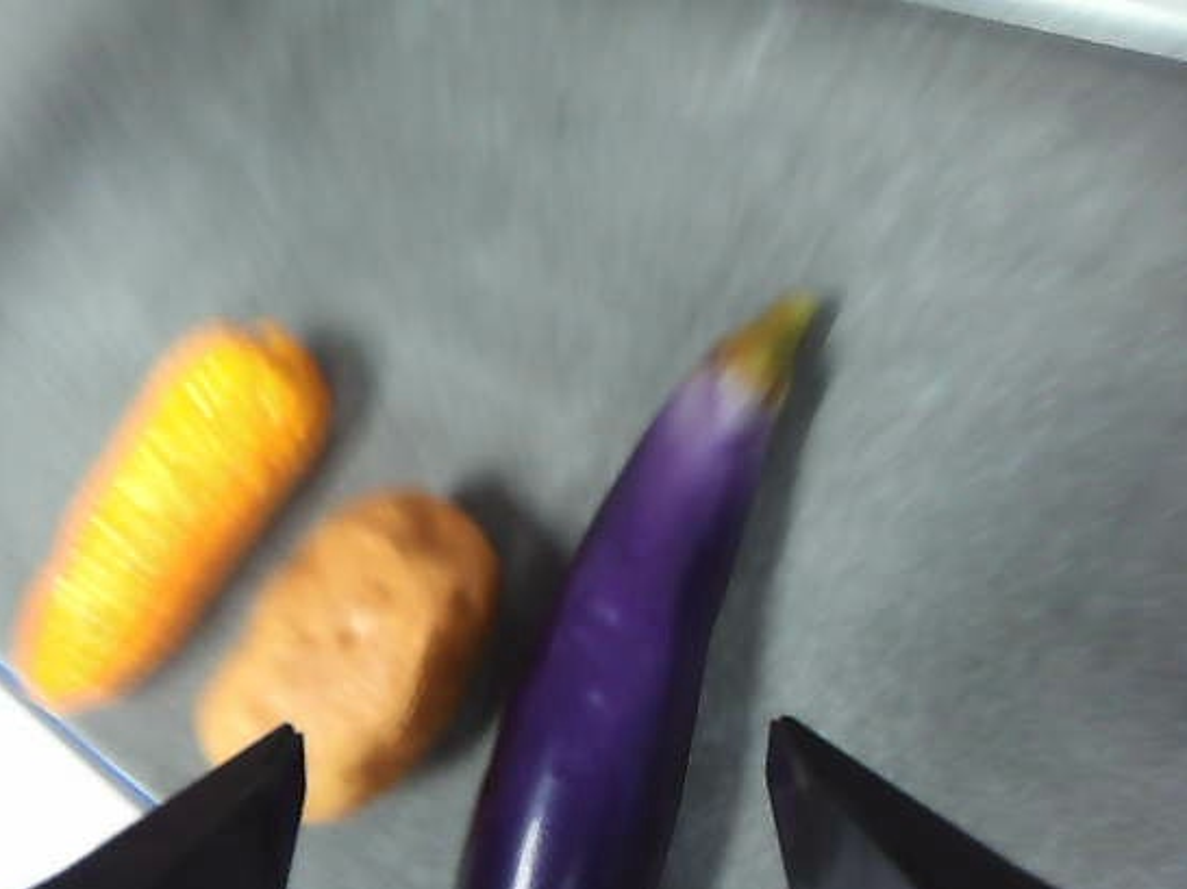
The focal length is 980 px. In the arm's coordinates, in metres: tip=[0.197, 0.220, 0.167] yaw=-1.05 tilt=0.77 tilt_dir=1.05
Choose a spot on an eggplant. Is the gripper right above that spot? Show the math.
Eggplant: at (627, 653)
Spot straight below the gripper: (778, 776)
Gap right in the image ≈ -0.025 m
Gap up in the image ≈ 0.026 m
Image right, in the arm's axes = (cos(yaw), sin(yaw)) = (cos(-1.05), sin(-1.05)) = (0.498, -0.867)
Image up, in the arm's axes = (-sin(yaw), cos(yaw)) = (0.867, 0.498)
Move = gap right × image right + gap up × image up = -0.025 × (0.498, -0.867) + 0.026 × (0.867, 0.498) = (0.010, 0.035) m
Goal = tip + move = (0.197, 0.220) + (0.010, 0.035) = (0.207, 0.255) m
Distance to move = √(0.010² + 0.035²) = 0.036 m
Lined up (within 0.02 m)? 0.036 ≥ 0.02, so no
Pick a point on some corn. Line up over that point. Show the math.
Corn: at (168, 509)
Spot straight below the gripper: (778, 776)
Gap right in the image ≈ -0.164 m
Gap up in the image ≈ 0.073 m
Image right, in the arm's axes = (cos(yaw), sin(yaw)) = (cos(-1.05), sin(-1.05)) = (0.498, -0.867)
Image up, in the arm's axes = (-sin(yaw), cos(yaw)) = (0.867, 0.498)
Move = gap right × image right + gap up × image up = -0.164 × (0.498, -0.867) + 0.073 × (0.867, 0.498) = (-0.018, 0.179) m
Goal = tip + move = (0.197, 0.220) + (-0.018, 0.179) = (0.179, 0.399) m
Distance to move = √((-0.018)² + 0.179²) = 0.180 m
Already lined up (within 0.02 m)? 0.180 ≥ 0.02, so no
